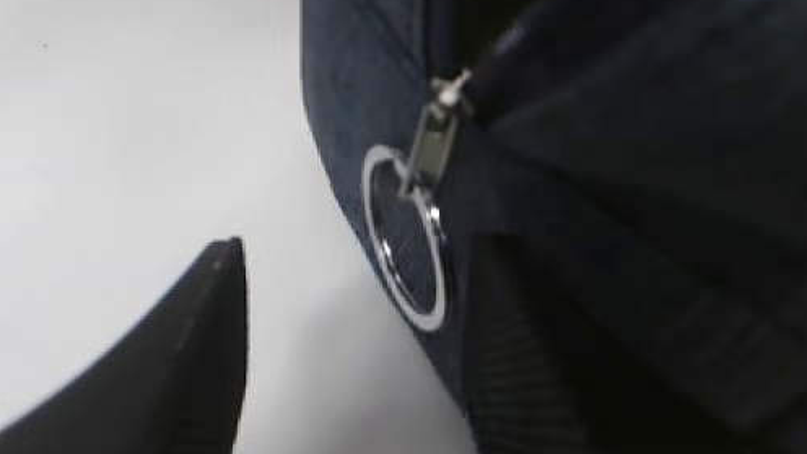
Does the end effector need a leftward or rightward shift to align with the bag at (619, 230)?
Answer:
right
